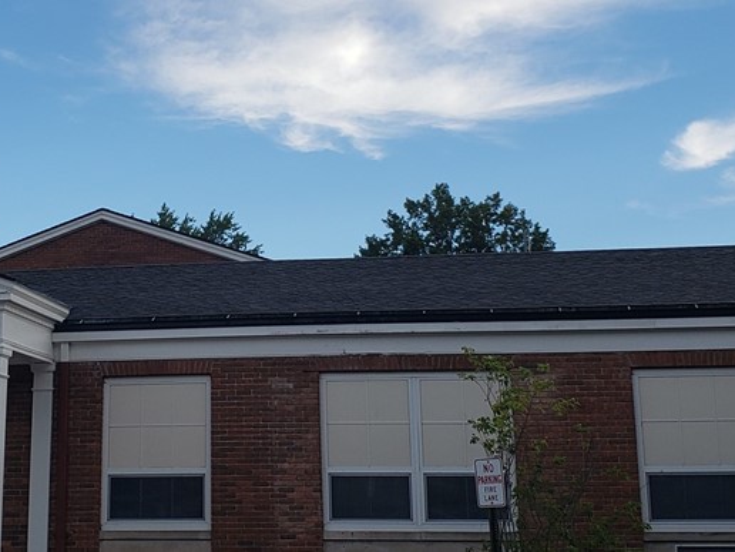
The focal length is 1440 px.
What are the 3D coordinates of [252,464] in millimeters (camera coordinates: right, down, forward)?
(-1310, 2151, 16379)

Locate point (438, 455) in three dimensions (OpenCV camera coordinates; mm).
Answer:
(785, 2029, 16428)

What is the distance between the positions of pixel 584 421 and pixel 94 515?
5662 mm

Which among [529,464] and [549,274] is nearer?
[529,464]

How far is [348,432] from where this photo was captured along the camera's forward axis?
16.6 metres

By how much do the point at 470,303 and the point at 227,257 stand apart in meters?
17.1

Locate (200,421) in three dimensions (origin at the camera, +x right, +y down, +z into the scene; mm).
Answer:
(-1953, 1700, 16683)

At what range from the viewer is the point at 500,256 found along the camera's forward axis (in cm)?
2035

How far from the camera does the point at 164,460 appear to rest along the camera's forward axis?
1659cm

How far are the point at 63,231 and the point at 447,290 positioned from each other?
18.0m

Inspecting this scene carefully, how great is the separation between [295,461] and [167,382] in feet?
5.95

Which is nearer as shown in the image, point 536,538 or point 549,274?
point 536,538

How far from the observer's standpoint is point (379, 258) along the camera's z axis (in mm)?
20493

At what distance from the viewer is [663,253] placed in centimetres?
1950

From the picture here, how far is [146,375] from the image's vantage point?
1681 centimetres

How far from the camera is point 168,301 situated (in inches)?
702

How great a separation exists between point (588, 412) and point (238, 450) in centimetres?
395

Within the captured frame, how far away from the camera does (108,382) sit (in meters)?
16.9

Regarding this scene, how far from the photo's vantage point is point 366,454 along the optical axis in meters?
16.5

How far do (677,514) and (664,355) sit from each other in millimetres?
1727
